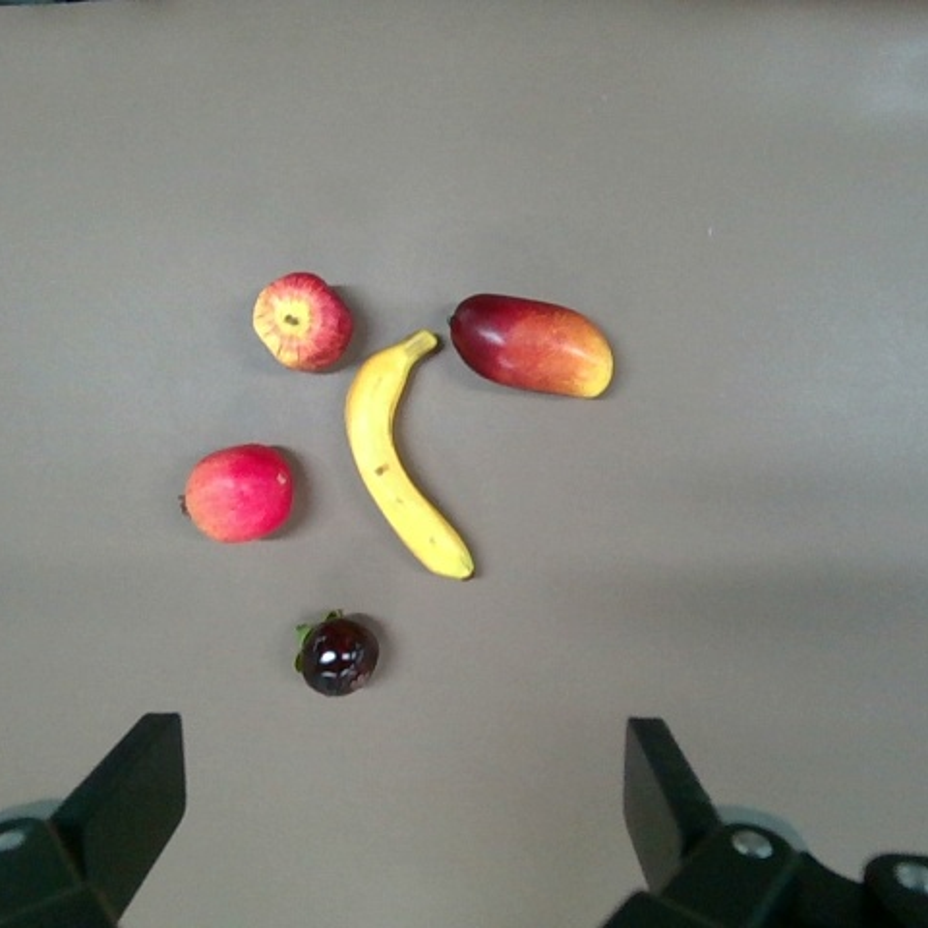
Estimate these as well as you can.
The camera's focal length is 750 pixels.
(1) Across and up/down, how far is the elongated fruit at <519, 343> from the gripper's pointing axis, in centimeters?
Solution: In the gripper's frame, pointing the fingers straight at the elongated fruit at <519, 343> calls for a shift of 5.7 cm to the right and 12.0 cm up.
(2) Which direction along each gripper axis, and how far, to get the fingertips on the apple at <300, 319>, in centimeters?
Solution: The TCP reaches the apple at <300, 319> after a tool-frame translation of 9.7 cm to the left, 13.7 cm up and 38.0 cm forward.
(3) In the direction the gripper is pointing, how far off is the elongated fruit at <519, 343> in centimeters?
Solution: The elongated fruit at <519, 343> lies ahead of the gripper tips, along the gripper axis, by 37.2 cm.
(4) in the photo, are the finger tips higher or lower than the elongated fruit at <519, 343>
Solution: The finger tips are lower in the photo.
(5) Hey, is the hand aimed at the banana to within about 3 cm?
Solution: Yep
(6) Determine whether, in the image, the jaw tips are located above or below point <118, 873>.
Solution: In the image, the jaw tips are above point <118, 873>.
